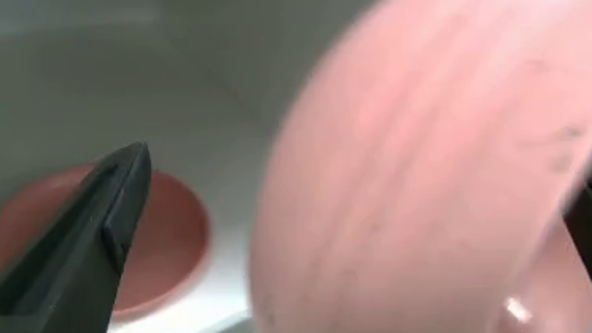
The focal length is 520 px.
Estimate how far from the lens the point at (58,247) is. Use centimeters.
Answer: ~9.3cm
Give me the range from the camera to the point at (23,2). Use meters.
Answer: ~0.589m
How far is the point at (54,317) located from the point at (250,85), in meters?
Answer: ~0.500m
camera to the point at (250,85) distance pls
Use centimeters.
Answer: ~56.6cm
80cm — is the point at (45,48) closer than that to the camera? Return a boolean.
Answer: True
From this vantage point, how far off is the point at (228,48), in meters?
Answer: ~0.577m
